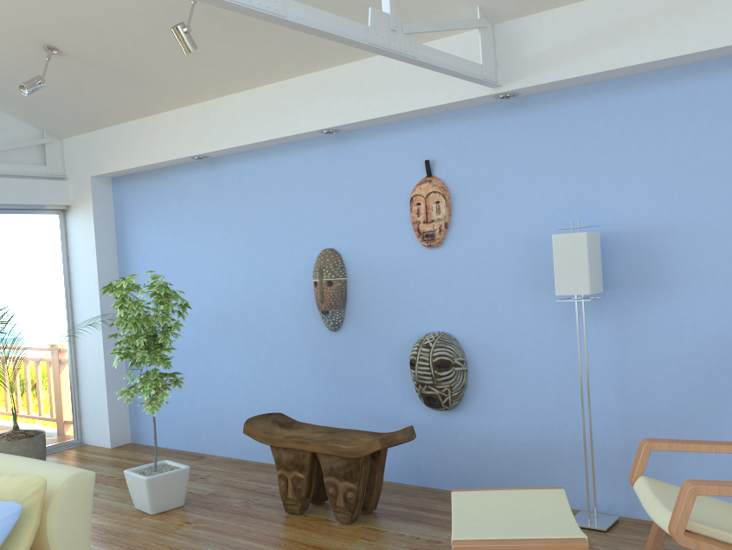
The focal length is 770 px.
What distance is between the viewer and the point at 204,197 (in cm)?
563

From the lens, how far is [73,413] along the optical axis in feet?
20.9

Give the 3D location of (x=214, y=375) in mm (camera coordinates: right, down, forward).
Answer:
(-1130, 746, 5677)

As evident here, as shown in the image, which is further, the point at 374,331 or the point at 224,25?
the point at 374,331

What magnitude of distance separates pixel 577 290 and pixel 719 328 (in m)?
0.66

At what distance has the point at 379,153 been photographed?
4.69m

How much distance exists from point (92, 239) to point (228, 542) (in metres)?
3.19

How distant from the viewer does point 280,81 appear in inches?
191

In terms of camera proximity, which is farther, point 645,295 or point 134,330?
point 134,330

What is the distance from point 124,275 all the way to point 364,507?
3.14m

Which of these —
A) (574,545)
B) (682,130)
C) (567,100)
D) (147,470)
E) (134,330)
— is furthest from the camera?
(147,470)

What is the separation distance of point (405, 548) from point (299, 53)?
9.20 ft

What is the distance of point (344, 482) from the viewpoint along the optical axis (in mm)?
4034

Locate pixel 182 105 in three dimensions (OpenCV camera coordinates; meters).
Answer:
(-1.30, -1.20, 5.39)

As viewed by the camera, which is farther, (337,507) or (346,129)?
(346,129)

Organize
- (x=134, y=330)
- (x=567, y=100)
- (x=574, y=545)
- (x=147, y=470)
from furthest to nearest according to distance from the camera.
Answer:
(x=147, y=470) > (x=134, y=330) > (x=567, y=100) > (x=574, y=545)

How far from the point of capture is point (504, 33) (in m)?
3.94

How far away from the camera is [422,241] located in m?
4.50

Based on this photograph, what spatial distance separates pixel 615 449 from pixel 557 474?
0.36 metres

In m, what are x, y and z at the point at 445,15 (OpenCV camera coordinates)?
(0.41, -1.33, 3.96)

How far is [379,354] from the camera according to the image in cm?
477

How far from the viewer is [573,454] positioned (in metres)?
4.06

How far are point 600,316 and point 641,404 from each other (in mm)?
473
